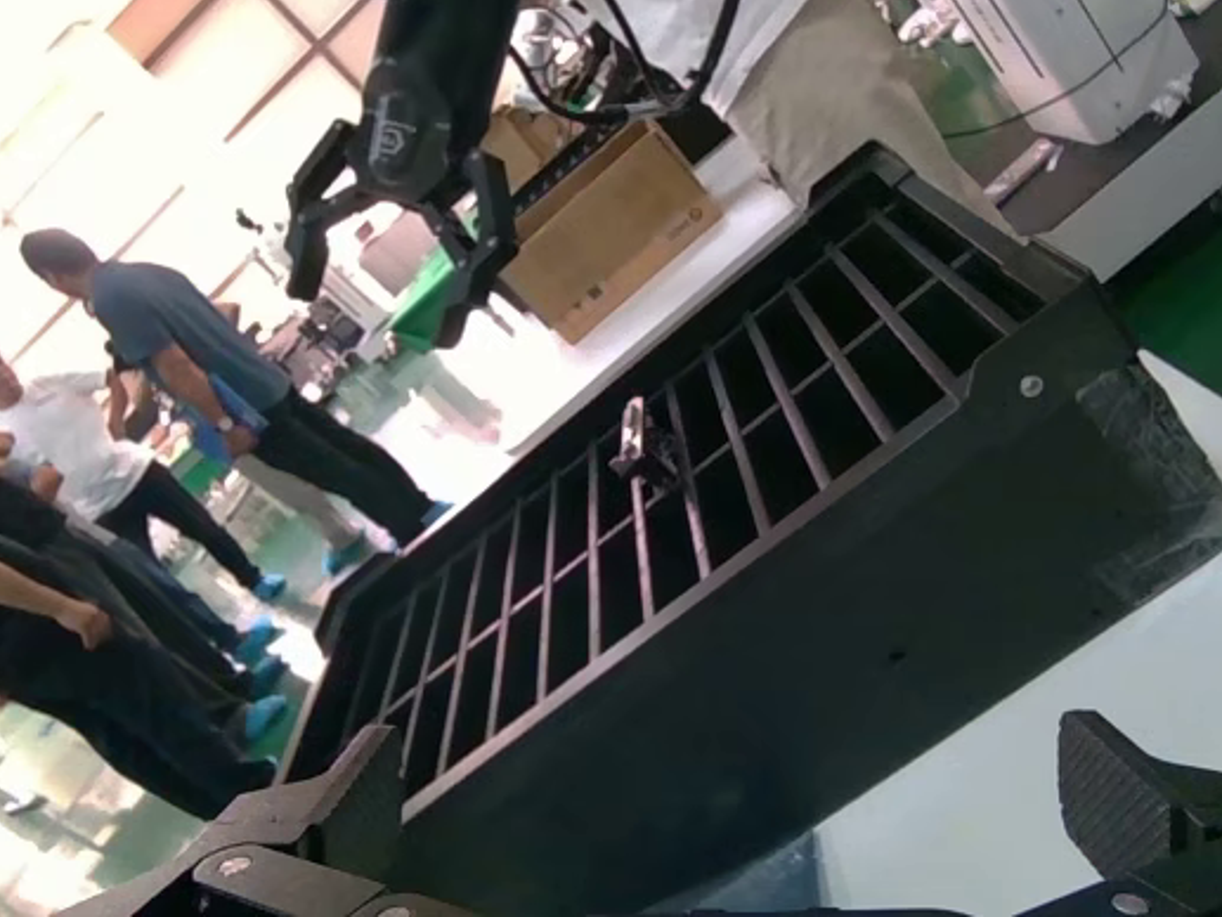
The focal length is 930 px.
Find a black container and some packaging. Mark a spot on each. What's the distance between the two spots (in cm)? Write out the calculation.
Black container: pixel (639, 681), depth ≈ 41.7 cm
Packaging: pixel (618, 220), depth ≈ 135.7 cm
Difference in the image plane ≈ 33.7 cm
Depth difference = 135.7 − 41.7 = 94.0 cm
Distance = √(difference in the image plane² + depth difference²) = √(33.7² + 94.0²) = 99.9 cm
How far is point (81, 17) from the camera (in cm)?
593.8
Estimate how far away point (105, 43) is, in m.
5.974
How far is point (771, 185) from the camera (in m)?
1.359
